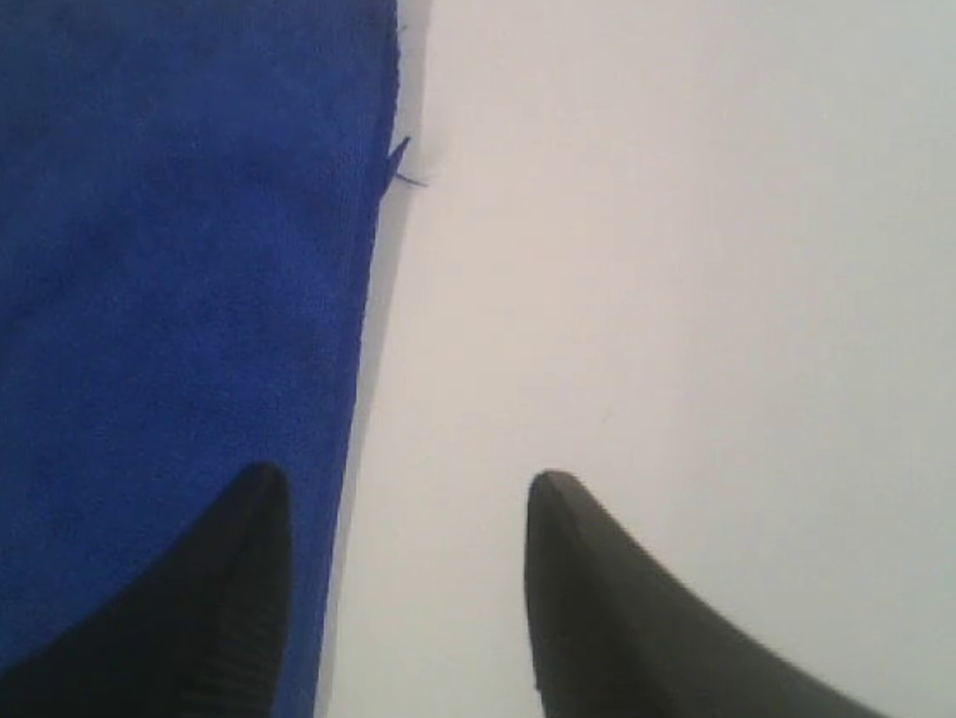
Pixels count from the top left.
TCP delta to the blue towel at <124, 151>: Left: 0.082 m, up: 0.027 m, forward: 0.154 m.
